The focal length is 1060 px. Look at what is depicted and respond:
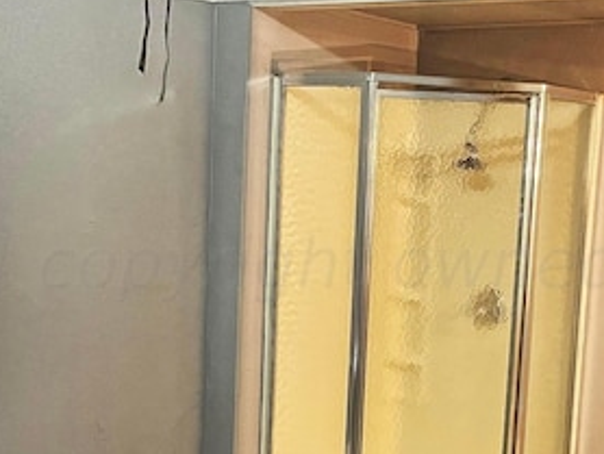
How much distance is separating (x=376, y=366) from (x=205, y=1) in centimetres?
138

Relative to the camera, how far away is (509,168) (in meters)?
3.57

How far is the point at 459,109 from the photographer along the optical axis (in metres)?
3.55

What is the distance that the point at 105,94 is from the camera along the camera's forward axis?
3.29 m

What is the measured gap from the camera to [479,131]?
11.8 feet

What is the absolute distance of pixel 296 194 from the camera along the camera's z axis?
369 centimetres

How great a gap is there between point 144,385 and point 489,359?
1188 millimetres

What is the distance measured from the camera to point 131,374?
348cm

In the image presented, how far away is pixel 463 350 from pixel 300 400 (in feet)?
2.00

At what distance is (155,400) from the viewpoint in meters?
3.58

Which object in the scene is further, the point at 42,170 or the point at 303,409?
the point at 303,409

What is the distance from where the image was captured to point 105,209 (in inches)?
131

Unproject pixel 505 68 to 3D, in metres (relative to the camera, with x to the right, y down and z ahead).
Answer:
(0.77, -0.60, 4.02)

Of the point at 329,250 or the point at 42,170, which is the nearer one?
the point at 42,170

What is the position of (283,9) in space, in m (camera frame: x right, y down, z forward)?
(-0.06, -0.72, 3.52)

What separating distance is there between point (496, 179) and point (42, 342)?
1.58m

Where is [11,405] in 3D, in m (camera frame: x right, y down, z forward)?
(-0.86, 0.53, 3.13)

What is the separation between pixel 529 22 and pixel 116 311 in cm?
180

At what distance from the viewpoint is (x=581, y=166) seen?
12.2 ft

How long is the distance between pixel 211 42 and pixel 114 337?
3.45 ft
